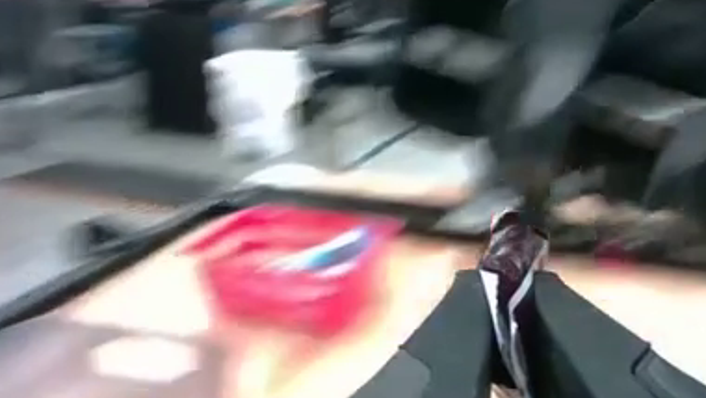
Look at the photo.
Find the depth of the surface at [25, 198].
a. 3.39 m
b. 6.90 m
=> a
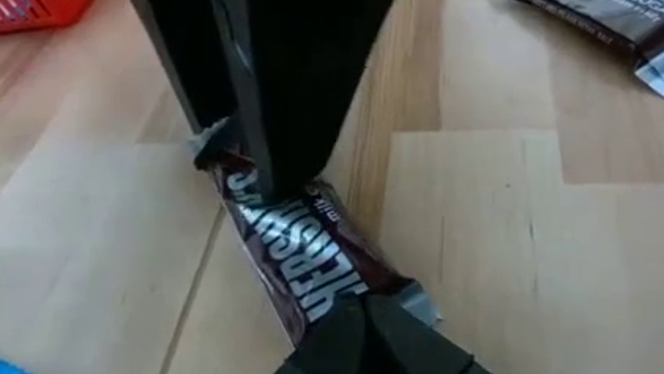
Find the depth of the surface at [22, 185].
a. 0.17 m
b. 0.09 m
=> a
